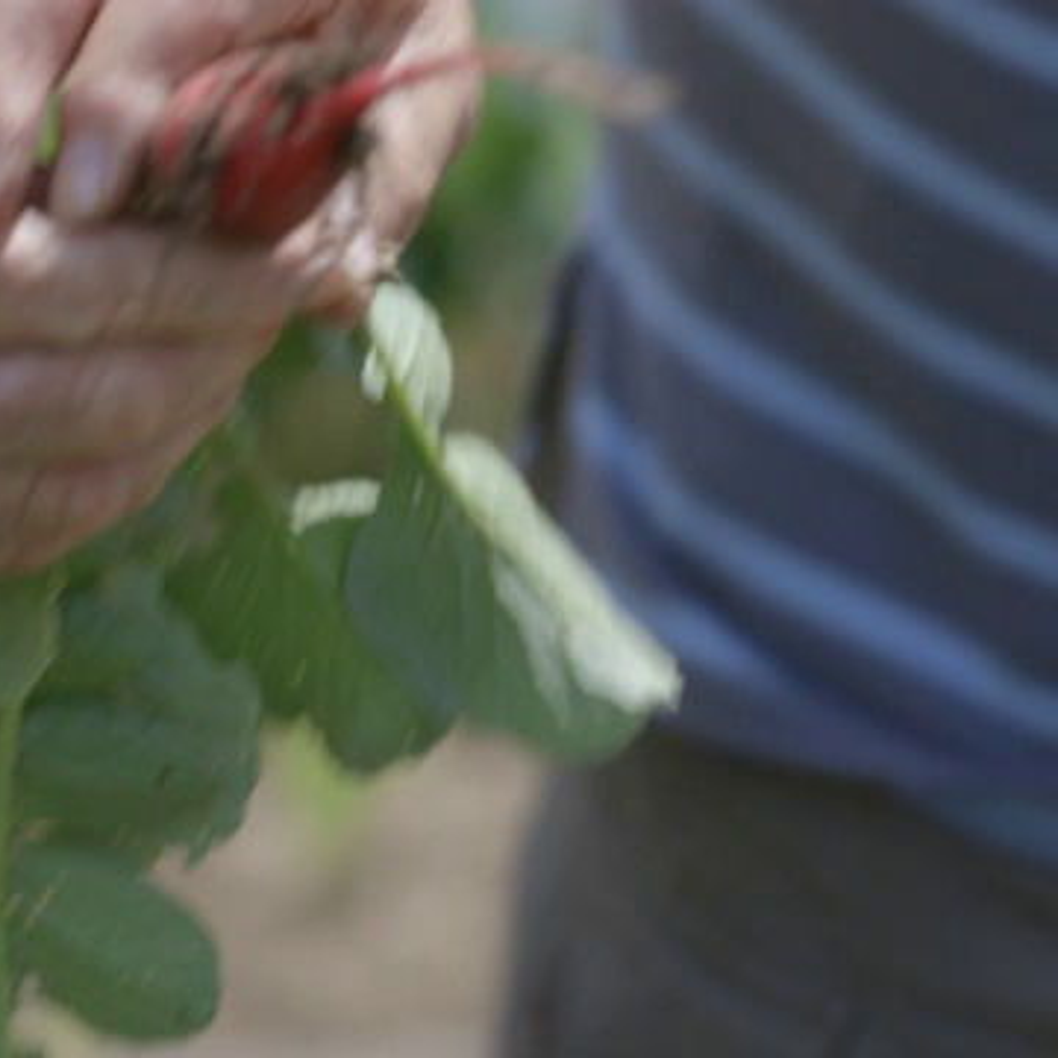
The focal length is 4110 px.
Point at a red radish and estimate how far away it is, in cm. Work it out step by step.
Pixel: (318, 124)
Endpoints: (148, 166), (659, 83)
Span in the image = √((659 − 148)² + (166 − 83)²) = 518 px
Actual span ≈ 8.5 cm
Distance = focal length × actual span ÷ span in the image = 4110 × 8.5 ÷ 518 = 67.4 cm
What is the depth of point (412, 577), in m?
0.740
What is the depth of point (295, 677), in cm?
74.9
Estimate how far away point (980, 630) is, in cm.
93.8
